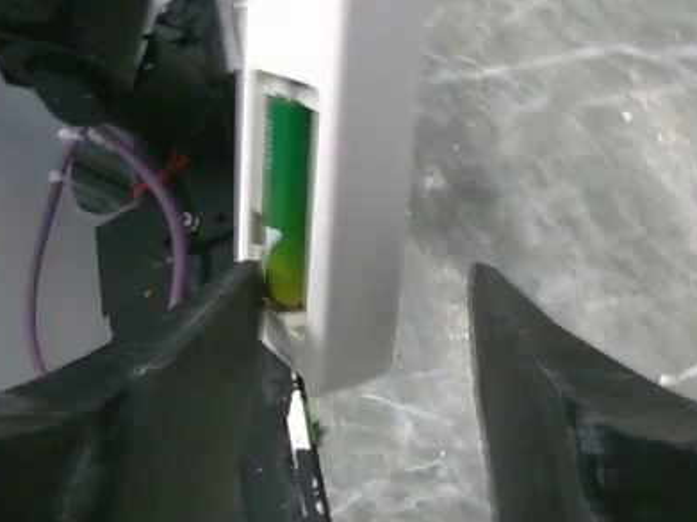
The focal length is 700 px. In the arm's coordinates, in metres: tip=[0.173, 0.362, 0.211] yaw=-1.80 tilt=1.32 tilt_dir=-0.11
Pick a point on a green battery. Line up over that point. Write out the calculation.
Green battery: at (287, 118)
Where the gripper would land: (364, 280)
Offset right in the picture ≈ -0.001 m
Offset up in the picture ≈ 0.023 m
Picture right, in the arm's axes = (cos(yaw), sin(yaw)) = (cos(-1.80), sin(-1.80)) = (-0.227, -0.974)
Picture up, in the arm's axes = (-sin(yaw), cos(yaw)) = (0.974, -0.227)
Move = offset right · picture right + offset up · picture up = -0.001 · (-0.227, -0.974) + 0.023 · (0.974, -0.227) = (0.023, -0.004) m
New position = tip + move = (0.173, 0.362) + (0.023, -0.004) = (0.196, 0.358) m
Distance to move = √(0.023² + (-0.004)²) = 0.023 m
Lined up before moving (within 0.02 m)? 0.023 ≥ 0.02, so no
